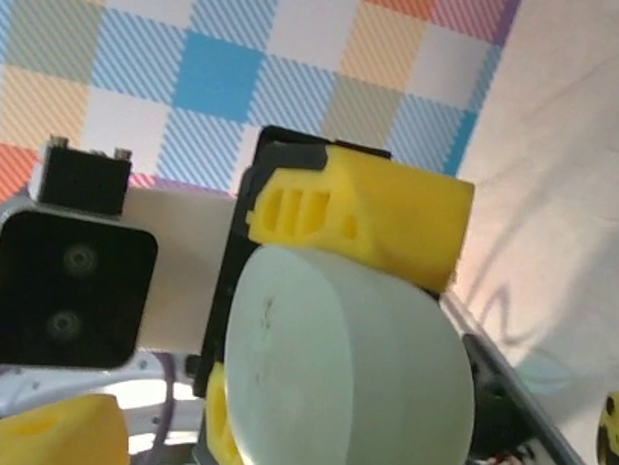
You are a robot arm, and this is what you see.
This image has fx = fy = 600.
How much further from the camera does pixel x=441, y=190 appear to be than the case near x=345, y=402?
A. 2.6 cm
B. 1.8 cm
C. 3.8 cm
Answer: C. 3.8 cm
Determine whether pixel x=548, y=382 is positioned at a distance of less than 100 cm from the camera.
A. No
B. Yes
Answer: B. Yes
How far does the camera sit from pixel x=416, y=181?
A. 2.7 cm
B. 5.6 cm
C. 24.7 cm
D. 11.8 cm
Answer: D. 11.8 cm
